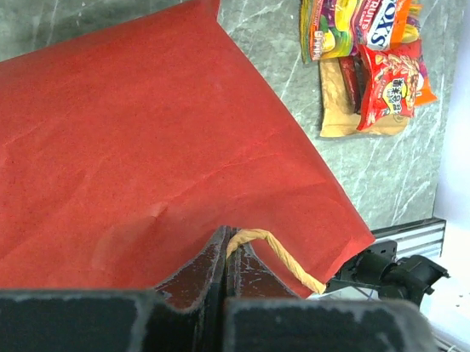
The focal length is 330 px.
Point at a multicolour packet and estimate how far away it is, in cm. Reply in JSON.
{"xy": [342, 17], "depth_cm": 44.0}
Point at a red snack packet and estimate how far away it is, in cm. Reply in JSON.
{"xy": [393, 87], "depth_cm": 46.4}
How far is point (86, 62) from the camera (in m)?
0.22
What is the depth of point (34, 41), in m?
0.32
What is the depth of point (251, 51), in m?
0.44
